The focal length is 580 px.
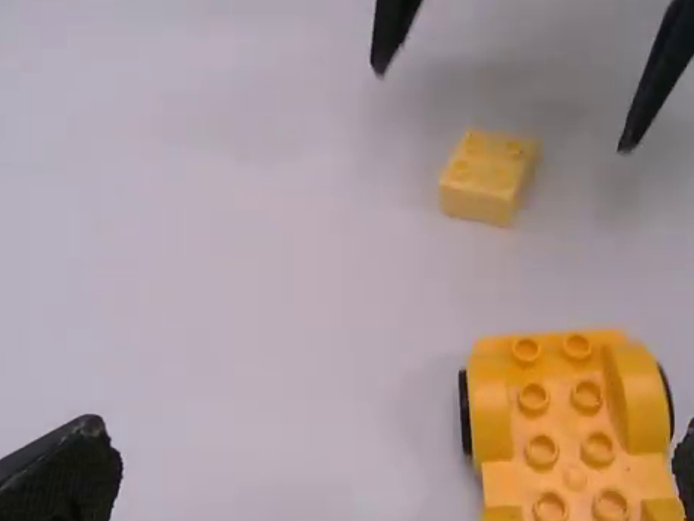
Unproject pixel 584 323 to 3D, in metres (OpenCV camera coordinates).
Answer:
(0.088, 0.023, 0.210)

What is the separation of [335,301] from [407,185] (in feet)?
0.228

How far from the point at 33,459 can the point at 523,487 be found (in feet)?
0.418

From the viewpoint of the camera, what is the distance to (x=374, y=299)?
0.771 feet

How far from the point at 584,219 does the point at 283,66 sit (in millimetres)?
207

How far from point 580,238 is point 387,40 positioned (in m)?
0.111

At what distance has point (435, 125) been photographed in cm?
29.4

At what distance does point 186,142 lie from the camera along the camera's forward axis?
1.065 feet

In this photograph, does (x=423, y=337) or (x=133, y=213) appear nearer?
(x=423, y=337)

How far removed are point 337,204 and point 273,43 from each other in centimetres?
15.8

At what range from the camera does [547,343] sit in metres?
0.186

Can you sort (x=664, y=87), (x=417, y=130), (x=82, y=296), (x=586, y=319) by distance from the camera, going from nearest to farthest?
1. (x=664, y=87)
2. (x=586, y=319)
3. (x=82, y=296)
4. (x=417, y=130)

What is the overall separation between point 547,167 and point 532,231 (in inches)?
1.55

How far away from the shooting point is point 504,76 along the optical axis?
0.308m

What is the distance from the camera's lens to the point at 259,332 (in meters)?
0.237

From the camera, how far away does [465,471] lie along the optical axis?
0.615ft

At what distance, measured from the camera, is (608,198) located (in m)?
0.243

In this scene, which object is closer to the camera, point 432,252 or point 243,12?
point 432,252

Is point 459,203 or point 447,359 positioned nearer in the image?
point 447,359

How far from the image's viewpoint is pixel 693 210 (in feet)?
0.756

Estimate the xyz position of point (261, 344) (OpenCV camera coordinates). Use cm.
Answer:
(-3.3, 3.3, 23.3)

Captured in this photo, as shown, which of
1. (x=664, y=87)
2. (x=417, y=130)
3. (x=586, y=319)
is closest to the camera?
(x=664, y=87)

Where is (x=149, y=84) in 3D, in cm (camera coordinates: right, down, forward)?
(-12.3, -11.1, 36.9)
